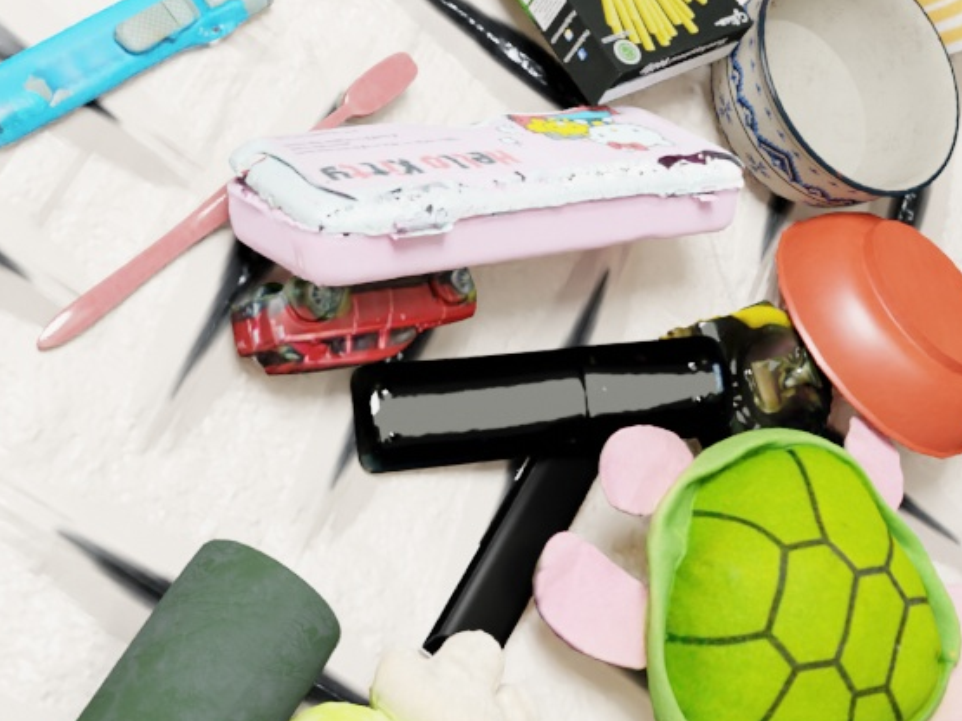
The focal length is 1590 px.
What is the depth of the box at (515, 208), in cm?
59.1
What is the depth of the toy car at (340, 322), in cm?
57.1
